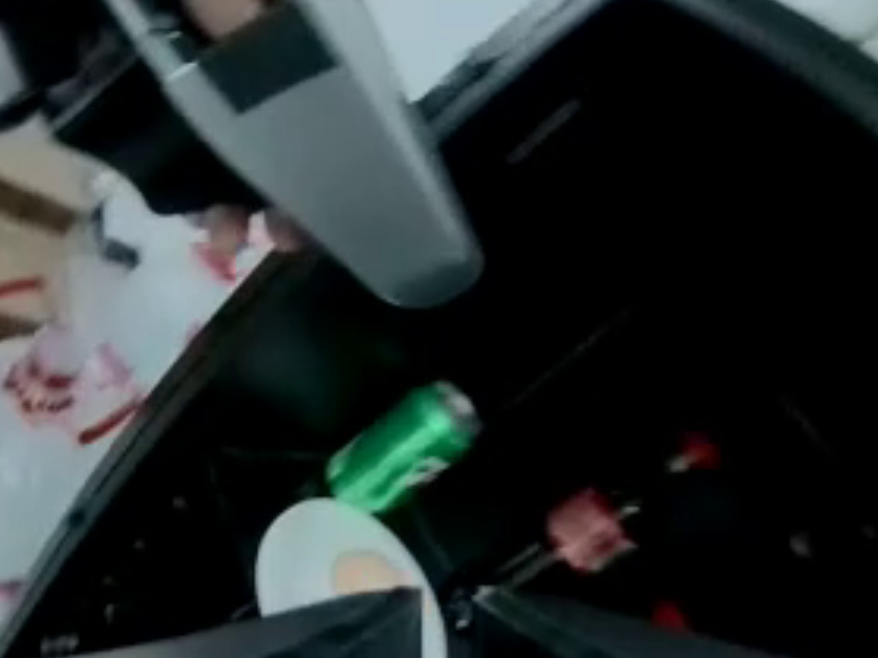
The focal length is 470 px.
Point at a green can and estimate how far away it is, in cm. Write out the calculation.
Pixel: (398, 445)
Edge pixels: (379, 420), (430, 484)
Apparent size = √((430 − 379)² + (484 − 420)²) = 82 px
Real size ≈ 6.1 cm
Depth = focal length × real size / apparent size = 470 × 6.1 / 82 = 35.0 cm
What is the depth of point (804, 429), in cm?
28.0
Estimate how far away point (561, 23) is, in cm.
18.8
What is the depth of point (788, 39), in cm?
14.1
